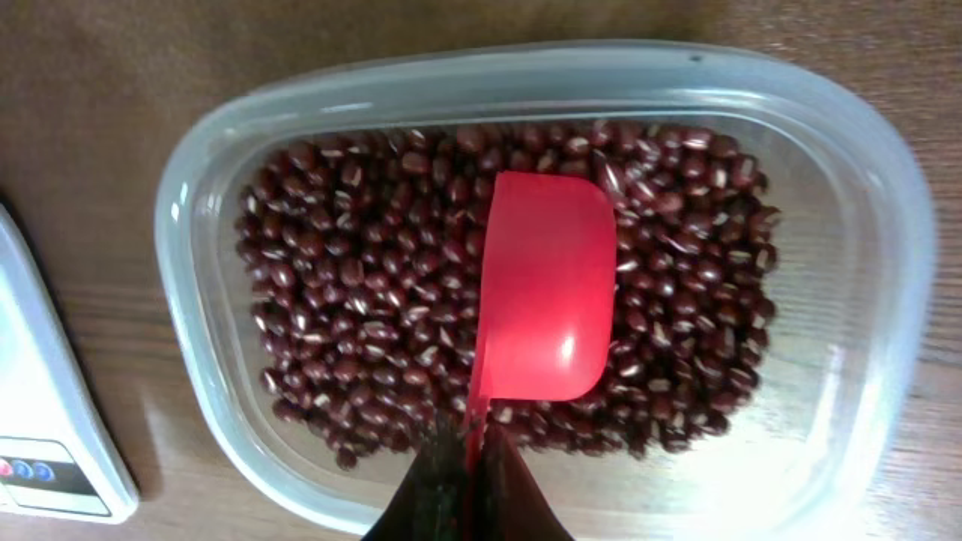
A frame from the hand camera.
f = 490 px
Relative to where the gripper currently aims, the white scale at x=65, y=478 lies 21.1 centimetres to the left and 12.9 centimetres down.
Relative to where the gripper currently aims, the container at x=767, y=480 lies 11.1 centimetres to the right and 8.0 centimetres down.
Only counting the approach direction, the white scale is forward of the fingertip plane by 10.7 centimetres.
